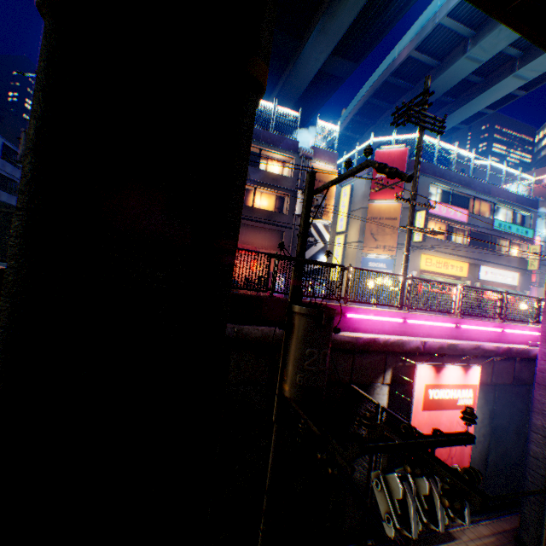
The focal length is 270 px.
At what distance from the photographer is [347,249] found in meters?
25.2

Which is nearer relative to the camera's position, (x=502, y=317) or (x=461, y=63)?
(x=502, y=317)

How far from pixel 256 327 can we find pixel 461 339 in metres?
7.89

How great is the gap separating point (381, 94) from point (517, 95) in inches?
545

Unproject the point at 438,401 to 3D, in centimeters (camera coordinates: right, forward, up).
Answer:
(498, 823, -387)

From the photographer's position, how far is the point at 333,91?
34.2m

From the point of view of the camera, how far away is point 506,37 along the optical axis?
21797mm

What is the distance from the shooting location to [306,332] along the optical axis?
15.3ft

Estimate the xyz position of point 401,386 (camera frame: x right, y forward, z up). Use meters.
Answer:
(4.06, 8.63, -3.60)

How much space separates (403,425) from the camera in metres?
3.06

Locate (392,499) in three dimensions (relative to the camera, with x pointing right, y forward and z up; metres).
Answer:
(1.04, 2.39, -1.98)

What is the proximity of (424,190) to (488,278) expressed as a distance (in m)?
11.0

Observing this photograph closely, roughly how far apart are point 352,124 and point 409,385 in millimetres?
39788

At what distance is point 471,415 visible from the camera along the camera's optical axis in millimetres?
2791

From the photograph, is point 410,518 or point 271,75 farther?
point 271,75

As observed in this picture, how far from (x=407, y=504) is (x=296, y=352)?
259 centimetres

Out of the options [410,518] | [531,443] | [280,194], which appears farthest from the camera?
[280,194]

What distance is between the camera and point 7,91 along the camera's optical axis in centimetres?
6525

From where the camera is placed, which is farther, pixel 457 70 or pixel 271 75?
pixel 271 75

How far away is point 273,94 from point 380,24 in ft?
47.5

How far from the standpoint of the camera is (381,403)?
8.39 m

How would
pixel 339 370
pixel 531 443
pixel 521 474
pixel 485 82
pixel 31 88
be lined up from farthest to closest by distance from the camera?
pixel 31 88
pixel 485 82
pixel 521 474
pixel 531 443
pixel 339 370

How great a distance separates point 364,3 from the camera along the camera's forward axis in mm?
21797
